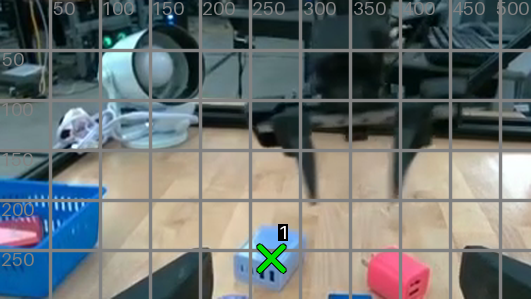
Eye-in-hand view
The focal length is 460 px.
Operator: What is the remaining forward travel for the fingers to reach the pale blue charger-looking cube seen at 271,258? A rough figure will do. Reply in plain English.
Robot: 24 centimeters.
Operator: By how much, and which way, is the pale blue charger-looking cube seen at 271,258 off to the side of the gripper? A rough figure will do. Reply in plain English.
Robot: About 3 centimeters left.
